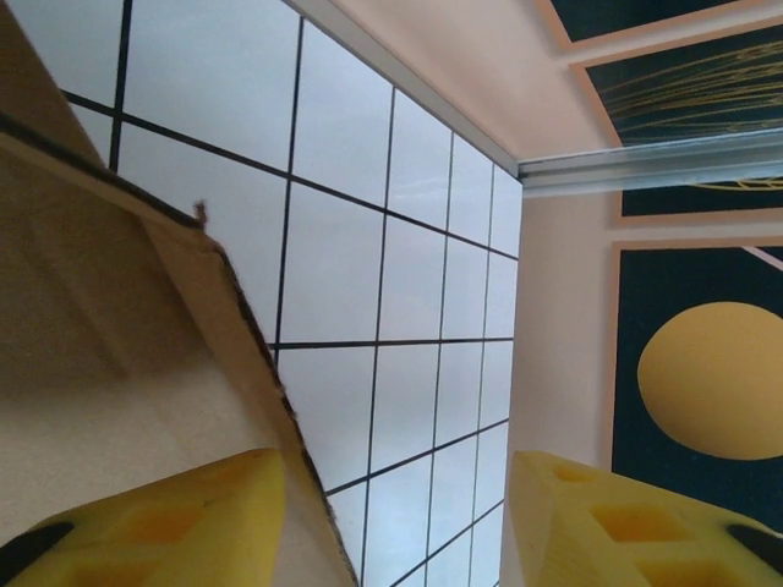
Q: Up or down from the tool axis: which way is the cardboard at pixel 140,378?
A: down
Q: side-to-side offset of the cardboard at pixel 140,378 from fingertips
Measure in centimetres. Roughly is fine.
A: 9 centimetres left
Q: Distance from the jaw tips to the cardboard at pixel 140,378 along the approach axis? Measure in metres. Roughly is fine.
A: 0.07 metres
